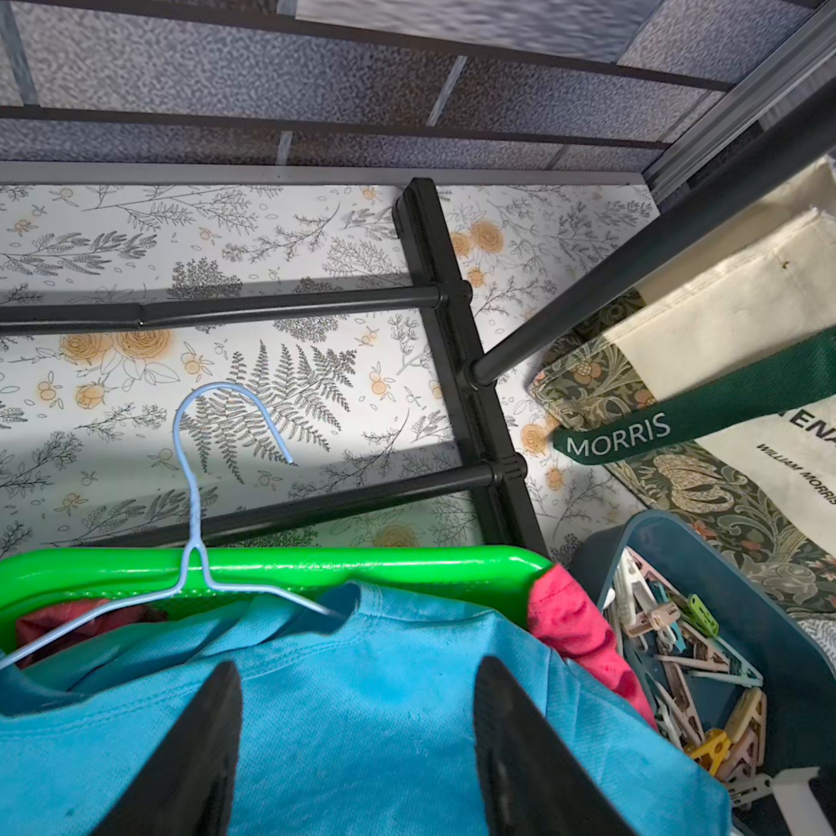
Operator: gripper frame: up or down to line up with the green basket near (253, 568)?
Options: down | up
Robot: down
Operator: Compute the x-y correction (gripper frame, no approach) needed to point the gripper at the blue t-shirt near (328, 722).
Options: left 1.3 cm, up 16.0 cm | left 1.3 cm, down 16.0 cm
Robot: left 1.3 cm, down 16.0 cm
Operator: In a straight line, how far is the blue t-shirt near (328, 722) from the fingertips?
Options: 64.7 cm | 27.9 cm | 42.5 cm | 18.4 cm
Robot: 18.4 cm
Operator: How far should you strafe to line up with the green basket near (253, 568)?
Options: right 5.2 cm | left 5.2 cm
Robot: left 5.2 cm
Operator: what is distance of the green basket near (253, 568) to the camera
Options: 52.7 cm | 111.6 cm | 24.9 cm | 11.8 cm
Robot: 24.9 cm
